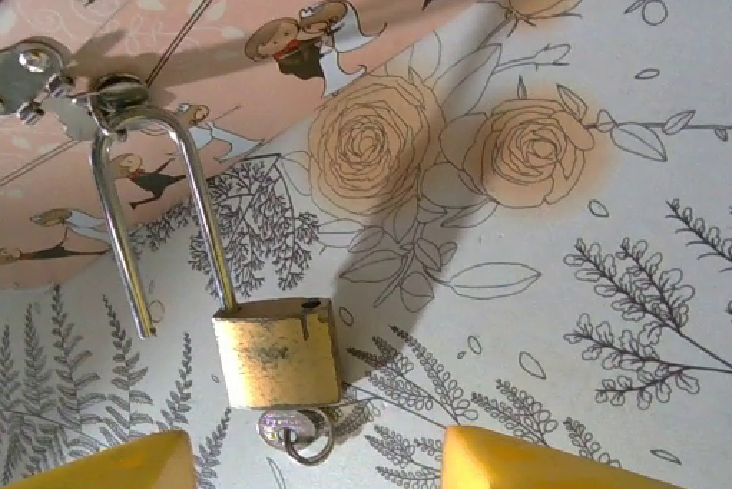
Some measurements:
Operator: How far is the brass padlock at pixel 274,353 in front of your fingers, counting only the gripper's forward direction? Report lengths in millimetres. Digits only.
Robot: 44
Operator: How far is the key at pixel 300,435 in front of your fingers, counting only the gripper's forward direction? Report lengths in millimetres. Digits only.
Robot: 44
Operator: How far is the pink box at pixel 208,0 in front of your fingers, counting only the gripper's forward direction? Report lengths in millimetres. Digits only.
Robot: 49
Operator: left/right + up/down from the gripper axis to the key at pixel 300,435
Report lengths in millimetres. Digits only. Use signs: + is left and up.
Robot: [+4, -38]
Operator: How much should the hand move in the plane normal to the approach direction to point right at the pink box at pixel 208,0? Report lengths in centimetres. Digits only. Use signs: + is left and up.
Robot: [+2.1, +6.9]
